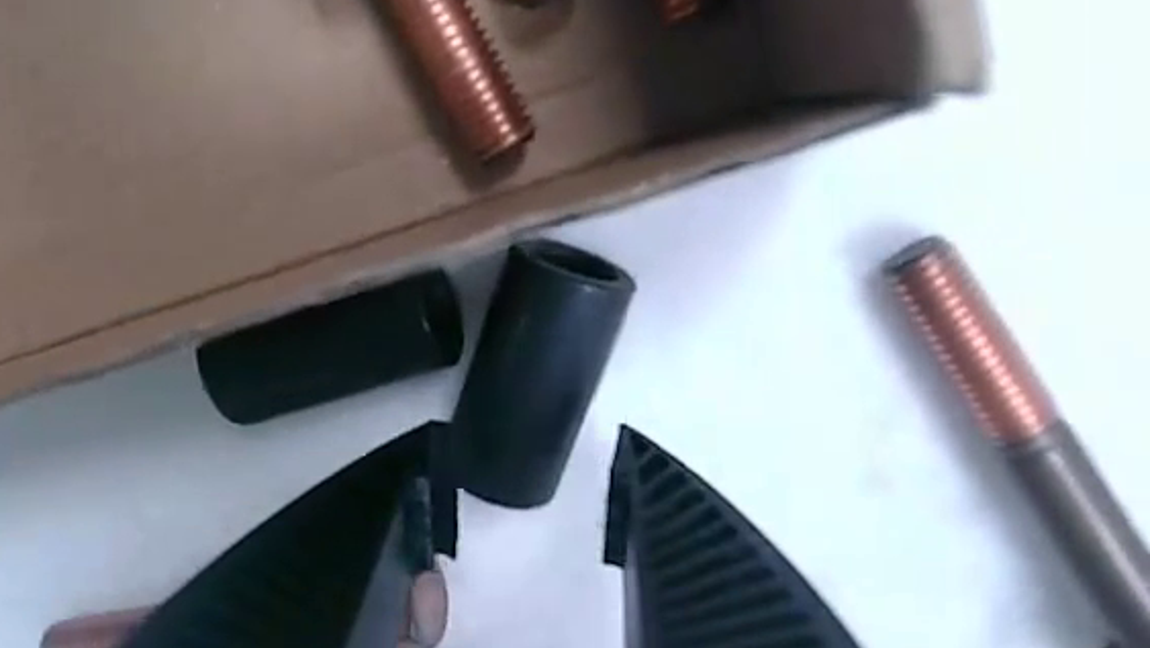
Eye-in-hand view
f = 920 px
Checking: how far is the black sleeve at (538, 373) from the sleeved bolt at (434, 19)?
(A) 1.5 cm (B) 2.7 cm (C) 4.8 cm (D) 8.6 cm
(C) 4.8 cm

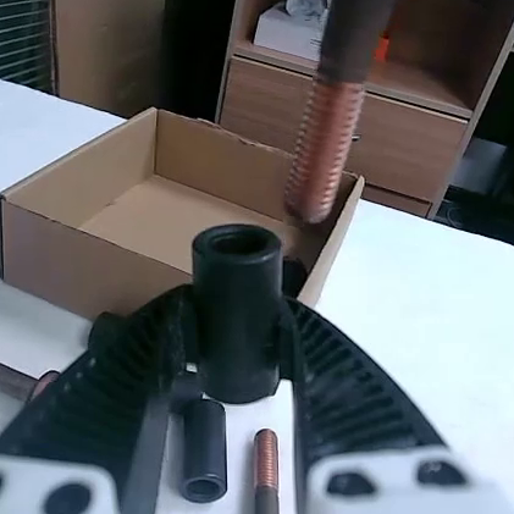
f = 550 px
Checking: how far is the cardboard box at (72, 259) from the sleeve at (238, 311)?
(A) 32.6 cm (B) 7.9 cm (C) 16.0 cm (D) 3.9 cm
(C) 16.0 cm

